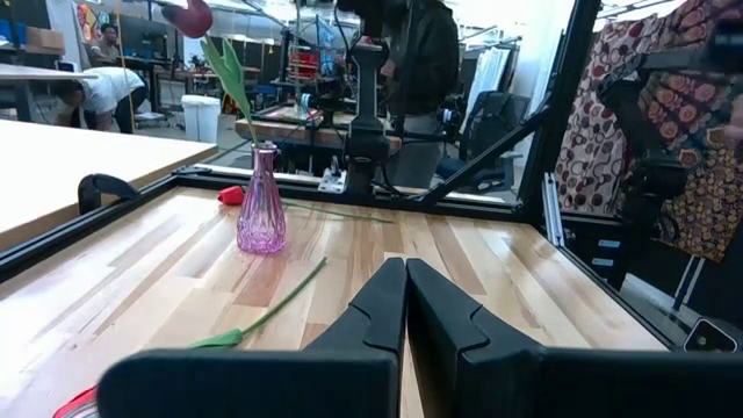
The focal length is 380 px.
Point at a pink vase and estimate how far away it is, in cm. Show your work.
Location: (261, 222)
Opposite edges: (261, 144), (261, 253)
Apparent size = 253 - 144 = 109 px
Physical size ≈ 15.1 cm
Distance = focal length · physical size / apparent size = 380 · 15.1 / 109 = 52.6 cm
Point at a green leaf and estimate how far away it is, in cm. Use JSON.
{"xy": [228, 340], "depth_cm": 35.3}
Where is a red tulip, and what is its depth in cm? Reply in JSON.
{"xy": [192, 19], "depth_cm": 43.8}
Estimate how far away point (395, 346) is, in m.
0.060
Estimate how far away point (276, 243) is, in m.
0.539
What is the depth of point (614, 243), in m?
0.789
